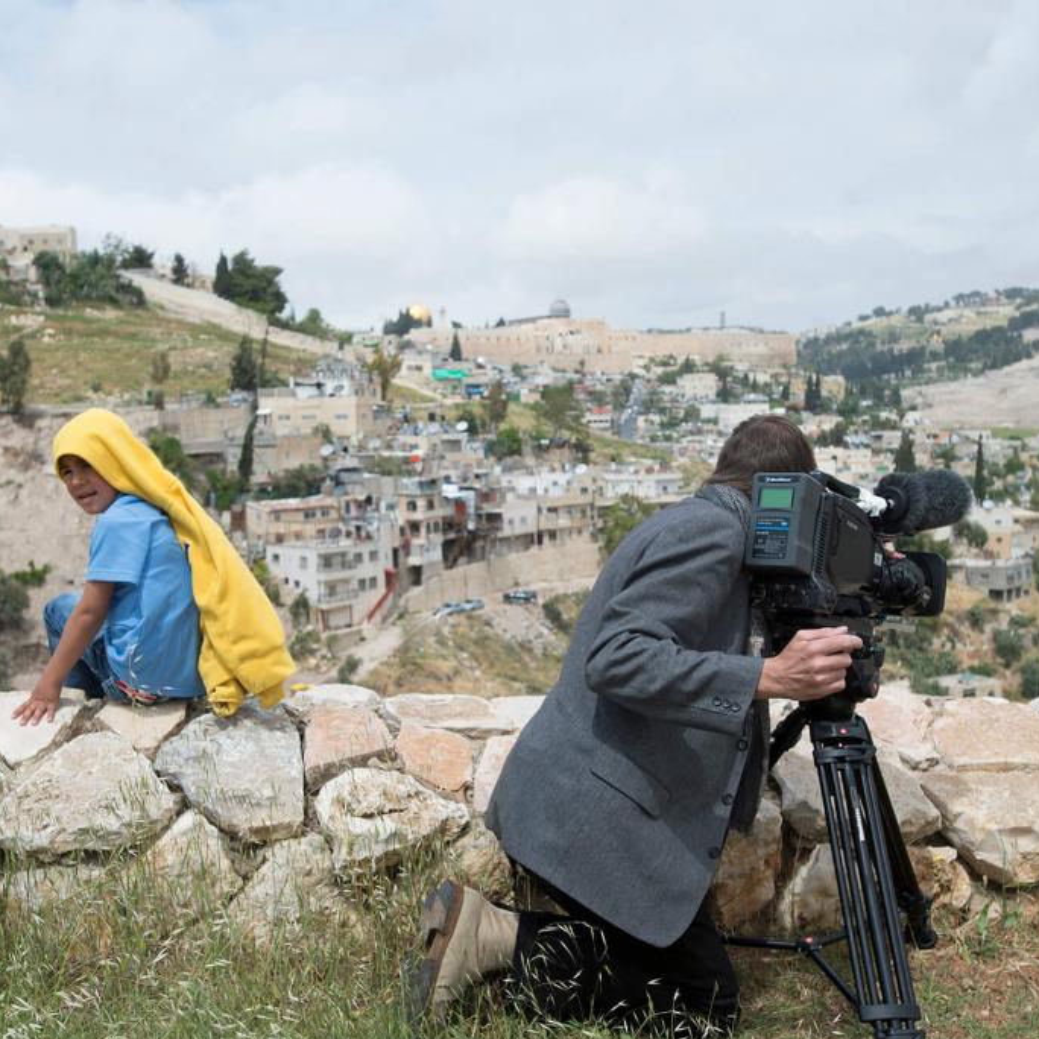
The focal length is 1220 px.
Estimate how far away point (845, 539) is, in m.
1.791
